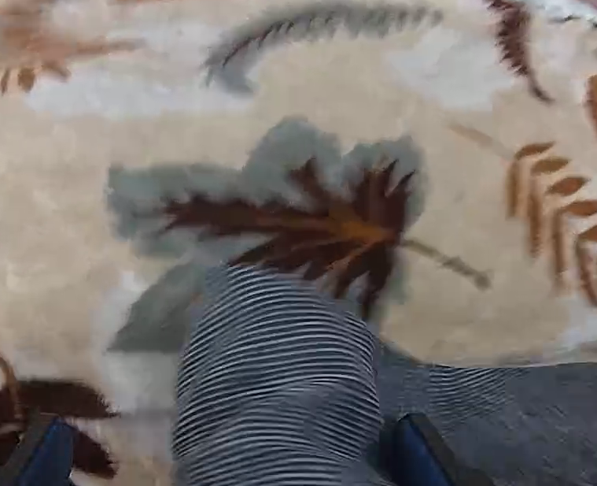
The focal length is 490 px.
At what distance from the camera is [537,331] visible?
18.3cm

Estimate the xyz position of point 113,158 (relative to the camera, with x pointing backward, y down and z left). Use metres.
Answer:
(-0.201, -0.039, 0.081)

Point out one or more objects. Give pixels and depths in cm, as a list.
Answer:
- pants (276, 421): 9.8 cm

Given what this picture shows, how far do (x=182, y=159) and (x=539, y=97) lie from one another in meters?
0.266

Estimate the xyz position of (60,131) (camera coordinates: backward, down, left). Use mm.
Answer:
(-207, -56, 112)

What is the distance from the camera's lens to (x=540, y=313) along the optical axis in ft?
0.627

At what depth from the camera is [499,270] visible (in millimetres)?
203

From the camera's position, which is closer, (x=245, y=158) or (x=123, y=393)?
(x=123, y=393)

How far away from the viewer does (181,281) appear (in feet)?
0.556

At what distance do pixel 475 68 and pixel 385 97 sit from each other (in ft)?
0.327

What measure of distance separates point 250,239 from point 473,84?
20.8 cm

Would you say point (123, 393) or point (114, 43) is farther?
point (114, 43)

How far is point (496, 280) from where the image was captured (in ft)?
0.651

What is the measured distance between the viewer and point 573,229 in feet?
0.773

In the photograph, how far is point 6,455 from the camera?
0.379 ft

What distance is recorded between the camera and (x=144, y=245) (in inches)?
6.94

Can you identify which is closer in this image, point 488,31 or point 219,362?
point 219,362

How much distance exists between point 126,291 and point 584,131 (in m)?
0.327
